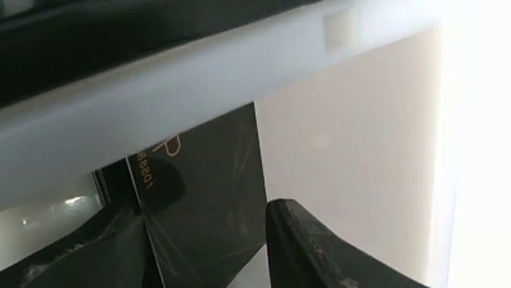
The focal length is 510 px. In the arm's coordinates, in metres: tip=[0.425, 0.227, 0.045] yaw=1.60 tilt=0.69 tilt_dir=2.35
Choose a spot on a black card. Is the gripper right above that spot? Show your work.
Black card: pixel (206, 220)
Going straight down, the gripper lands at: (196, 192)
Gap right in the image ≈ 0.003 m
Gap up in the image ≈ -0.010 m
Image right, in the arm's axes = (cos(yaw), sin(yaw)) = (cos(1.60), sin(1.60)) = (-0.029, 1.000)
Image up, in the arm's axes = (-sin(yaw), cos(yaw)) = (-1.000, -0.029)
Move = gap right × image right + gap up × image up = 0.003 × (-0.029, 1.000) + (-0.010) × (-1.000, -0.029) = (0.010, 0.003) m
New position = tip + move = (0.425, 0.227) + (0.010, 0.003) = (0.435, 0.230) m
Length of the move = √(0.010² + 0.003²) = 0.010 m
Lined up (within 0.02 m)? 0.010 < 0.02, so yes
